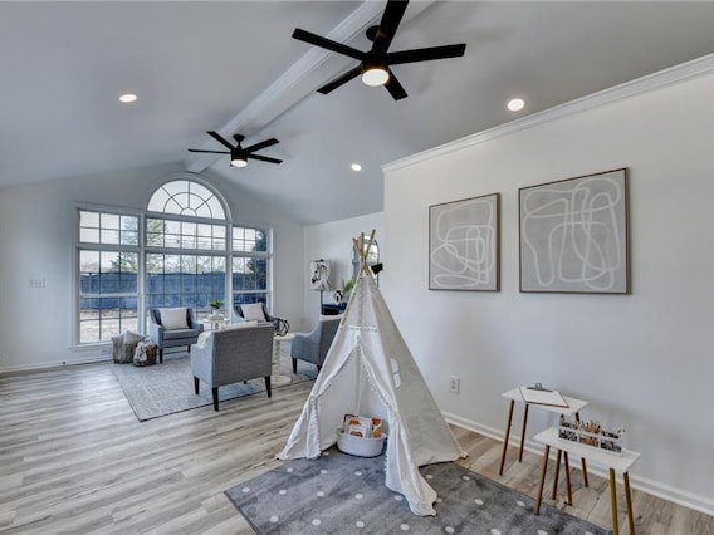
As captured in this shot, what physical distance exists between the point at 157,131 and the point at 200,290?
11.6 ft

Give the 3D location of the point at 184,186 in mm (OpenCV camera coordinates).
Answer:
(-3311, -1549, 6915)

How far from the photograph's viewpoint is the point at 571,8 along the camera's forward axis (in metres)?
2.44

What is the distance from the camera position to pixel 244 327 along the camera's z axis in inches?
156

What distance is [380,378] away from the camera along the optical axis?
2.59 m

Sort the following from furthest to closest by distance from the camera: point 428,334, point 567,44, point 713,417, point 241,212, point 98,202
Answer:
point 241,212 → point 98,202 → point 428,334 → point 567,44 → point 713,417

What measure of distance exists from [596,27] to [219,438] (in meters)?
4.25

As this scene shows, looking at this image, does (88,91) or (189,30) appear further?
(88,91)

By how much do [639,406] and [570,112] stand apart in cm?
212

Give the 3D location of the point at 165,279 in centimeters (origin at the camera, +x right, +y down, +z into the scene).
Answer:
(-357, 22, 671)

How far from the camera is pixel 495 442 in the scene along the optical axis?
121 inches

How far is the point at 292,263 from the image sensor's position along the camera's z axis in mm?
8555

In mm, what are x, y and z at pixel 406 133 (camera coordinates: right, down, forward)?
(581, -1575, 4315)

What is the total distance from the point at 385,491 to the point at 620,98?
3.09 m

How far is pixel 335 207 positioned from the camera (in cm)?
720

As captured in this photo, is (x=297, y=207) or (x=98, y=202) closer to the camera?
(x=98, y=202)

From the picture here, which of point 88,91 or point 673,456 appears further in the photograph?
point 88,91

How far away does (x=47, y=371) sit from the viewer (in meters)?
5.17

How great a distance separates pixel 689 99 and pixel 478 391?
254 centimetres

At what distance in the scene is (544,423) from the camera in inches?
113

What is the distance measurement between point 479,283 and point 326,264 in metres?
4.98

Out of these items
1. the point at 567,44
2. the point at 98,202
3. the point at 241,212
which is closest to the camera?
the point at 567,44

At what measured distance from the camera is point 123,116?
147 inches
